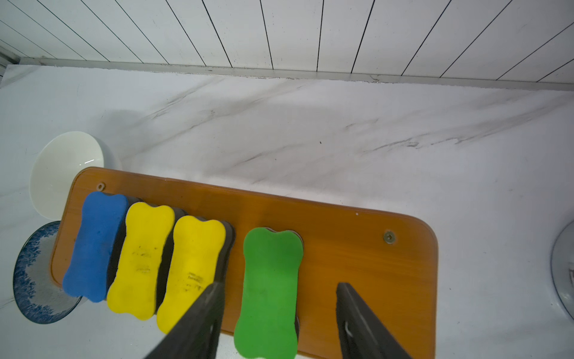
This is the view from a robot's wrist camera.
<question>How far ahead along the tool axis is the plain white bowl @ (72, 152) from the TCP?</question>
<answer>22.3 cm</answer>
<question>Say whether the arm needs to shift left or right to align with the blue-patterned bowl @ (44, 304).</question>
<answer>left</answer>
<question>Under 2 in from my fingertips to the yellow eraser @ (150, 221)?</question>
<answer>no</answer>
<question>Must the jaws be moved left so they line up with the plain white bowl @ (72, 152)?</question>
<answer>yes</answer>
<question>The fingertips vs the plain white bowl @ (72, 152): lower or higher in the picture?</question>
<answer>lower</answer>
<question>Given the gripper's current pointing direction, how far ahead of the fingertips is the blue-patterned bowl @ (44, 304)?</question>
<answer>10.7 cm</answer>
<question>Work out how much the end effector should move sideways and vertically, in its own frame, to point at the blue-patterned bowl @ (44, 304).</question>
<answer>32.0 cm left, 17.5 cm down</answer>
